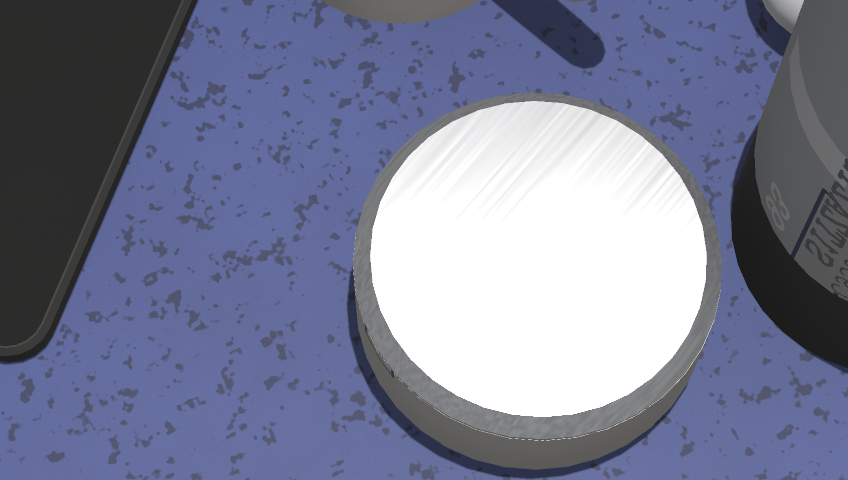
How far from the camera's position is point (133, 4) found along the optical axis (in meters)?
0.545

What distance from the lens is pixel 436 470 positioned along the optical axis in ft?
1.678

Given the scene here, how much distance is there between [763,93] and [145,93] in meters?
0.156

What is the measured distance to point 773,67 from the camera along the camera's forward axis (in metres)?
0.549

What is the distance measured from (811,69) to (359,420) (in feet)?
0.486

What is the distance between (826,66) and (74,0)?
211 mm

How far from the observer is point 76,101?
1.758 ft

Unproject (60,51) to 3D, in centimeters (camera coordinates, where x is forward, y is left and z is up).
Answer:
(54.1, 9.1, 4.7)

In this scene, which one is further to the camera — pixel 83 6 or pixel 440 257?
pixel 83 6

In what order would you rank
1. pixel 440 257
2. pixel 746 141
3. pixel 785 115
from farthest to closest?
pixel 746 141
pixel 440 257
pixel 785 115

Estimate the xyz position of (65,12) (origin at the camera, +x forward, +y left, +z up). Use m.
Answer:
(0.544, 0.090, 0.057)

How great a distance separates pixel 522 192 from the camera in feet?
1.637

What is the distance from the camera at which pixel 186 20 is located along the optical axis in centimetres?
54.9

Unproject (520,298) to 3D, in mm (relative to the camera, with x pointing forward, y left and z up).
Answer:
(490, -22, -13)

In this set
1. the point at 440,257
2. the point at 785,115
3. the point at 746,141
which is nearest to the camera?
the point at 785,115

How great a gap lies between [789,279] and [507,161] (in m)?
0.071

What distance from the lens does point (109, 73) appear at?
1.767 ft

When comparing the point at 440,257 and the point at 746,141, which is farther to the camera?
the point at 746,141

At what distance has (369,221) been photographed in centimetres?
49.8

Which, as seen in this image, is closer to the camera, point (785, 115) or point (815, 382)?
point (785, 115)

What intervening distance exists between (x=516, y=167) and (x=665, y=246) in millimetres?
39

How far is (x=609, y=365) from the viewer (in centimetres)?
48.4

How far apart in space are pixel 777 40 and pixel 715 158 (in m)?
0.037
